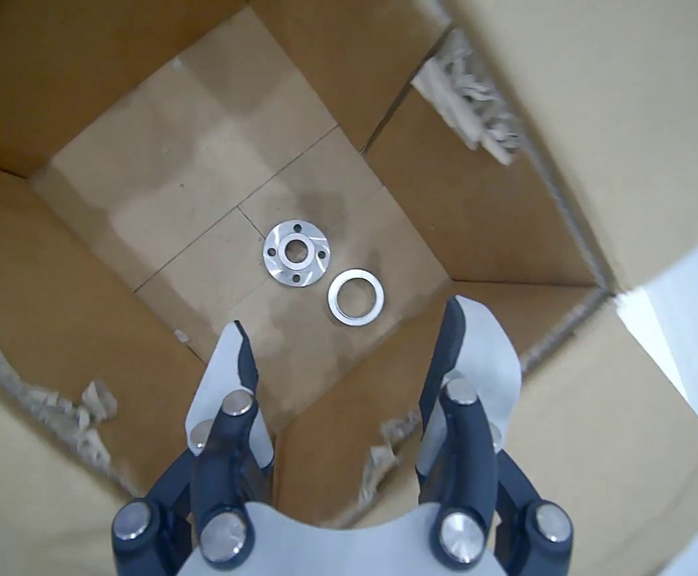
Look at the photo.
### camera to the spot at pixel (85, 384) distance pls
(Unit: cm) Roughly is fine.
~16cm

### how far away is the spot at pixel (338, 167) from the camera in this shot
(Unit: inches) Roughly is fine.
~11in

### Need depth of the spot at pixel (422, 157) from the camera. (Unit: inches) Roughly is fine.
~8in

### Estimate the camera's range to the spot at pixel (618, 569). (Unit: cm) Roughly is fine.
~15cm

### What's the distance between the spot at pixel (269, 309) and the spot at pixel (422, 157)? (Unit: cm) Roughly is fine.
~17cm

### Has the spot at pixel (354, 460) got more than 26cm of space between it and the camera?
no

